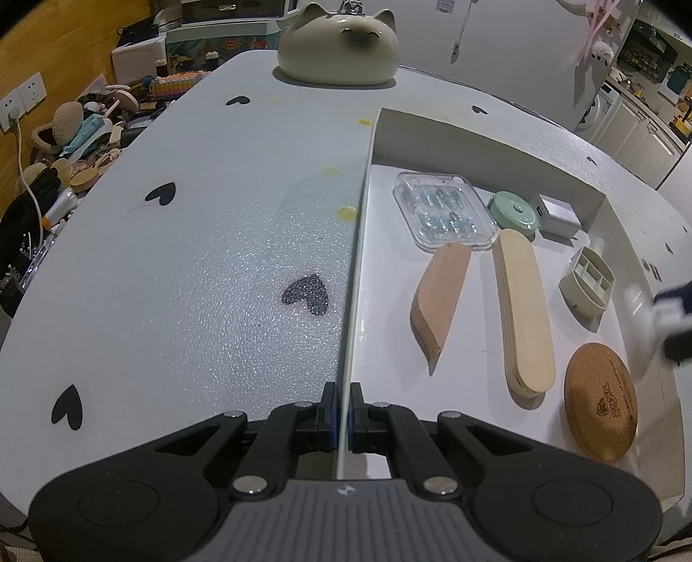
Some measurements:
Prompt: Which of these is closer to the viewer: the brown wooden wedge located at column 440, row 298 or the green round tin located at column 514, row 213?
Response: the brown wooden wedge

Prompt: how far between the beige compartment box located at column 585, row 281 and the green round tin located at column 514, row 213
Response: 8.6 cm

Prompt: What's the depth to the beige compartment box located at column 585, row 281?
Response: 21.3 cm

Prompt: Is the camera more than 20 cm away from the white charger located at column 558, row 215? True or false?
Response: true

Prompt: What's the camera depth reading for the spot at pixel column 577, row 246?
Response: 26.5 cm

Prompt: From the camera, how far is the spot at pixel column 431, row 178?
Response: 25.6 cm

